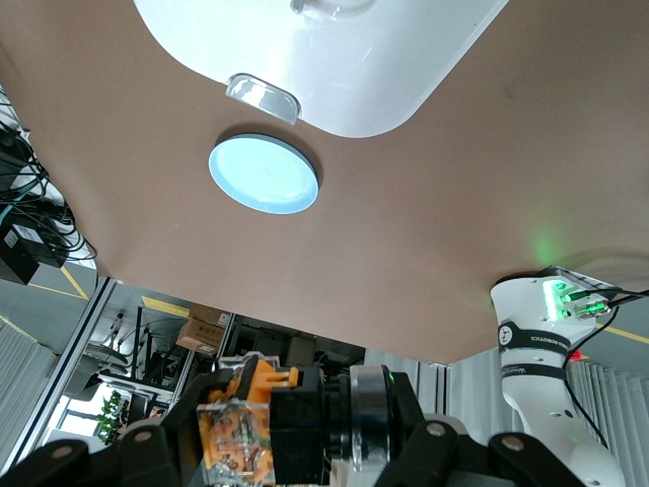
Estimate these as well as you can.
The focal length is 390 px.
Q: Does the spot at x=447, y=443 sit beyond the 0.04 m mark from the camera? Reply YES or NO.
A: YES
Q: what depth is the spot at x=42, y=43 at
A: ~52.5 cm
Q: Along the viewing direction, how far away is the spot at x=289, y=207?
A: ~72.0 cm
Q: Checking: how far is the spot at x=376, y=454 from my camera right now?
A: ~12.5 cm
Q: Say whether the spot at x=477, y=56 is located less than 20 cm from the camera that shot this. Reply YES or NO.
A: NO
